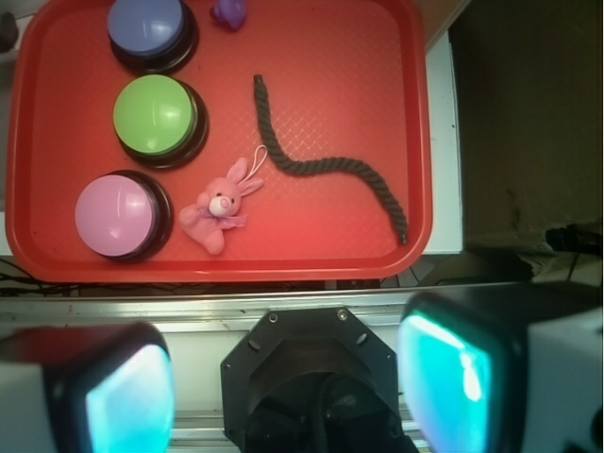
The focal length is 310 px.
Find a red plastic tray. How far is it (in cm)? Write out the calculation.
Position in the image: (341, 63)
Endpoints: (219, 26), (219, 280)
Size in pixels = 280 - 26 = 254 px
True size ≈ 24.8 cm
Distance from the camera = focal length · true size / size in pixels = 310 · 24.8 / 254 = 30.3 cm
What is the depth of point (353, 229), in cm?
30.1
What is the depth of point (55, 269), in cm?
28.5
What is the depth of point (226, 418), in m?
0.27
